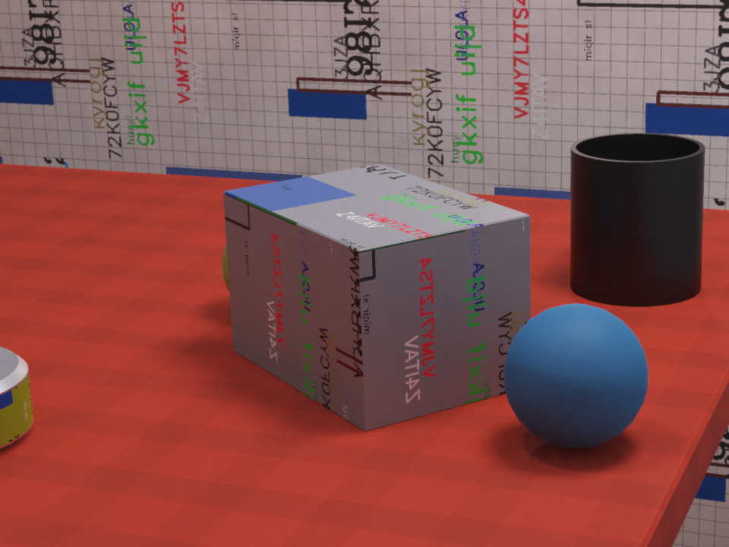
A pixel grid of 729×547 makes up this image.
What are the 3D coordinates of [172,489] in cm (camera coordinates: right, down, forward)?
(-8.6, 9.7, 70.9)

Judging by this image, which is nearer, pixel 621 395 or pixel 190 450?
pixel 621 395

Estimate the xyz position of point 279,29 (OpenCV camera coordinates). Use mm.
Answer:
(-78, -226, 1462)

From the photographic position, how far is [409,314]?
0.761m

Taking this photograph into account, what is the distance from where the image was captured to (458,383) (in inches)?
30.96

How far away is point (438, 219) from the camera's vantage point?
783mm

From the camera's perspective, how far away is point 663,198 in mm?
910

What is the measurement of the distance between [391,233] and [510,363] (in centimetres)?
8.9

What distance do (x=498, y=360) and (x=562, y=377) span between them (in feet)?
0.317

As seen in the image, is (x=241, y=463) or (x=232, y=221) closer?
(x=241, y=463)

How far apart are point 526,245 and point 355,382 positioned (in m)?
0.111

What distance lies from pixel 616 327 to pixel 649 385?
104 millimetres

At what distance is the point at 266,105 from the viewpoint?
1.489 meters

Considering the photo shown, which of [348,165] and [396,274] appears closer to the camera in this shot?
[396,274]

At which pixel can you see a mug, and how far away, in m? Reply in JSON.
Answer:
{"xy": [636, 219], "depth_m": 0.913}

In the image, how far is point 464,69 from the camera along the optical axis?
55.32 inches

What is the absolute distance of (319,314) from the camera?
0.783 meters

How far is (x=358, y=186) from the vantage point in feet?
2.795
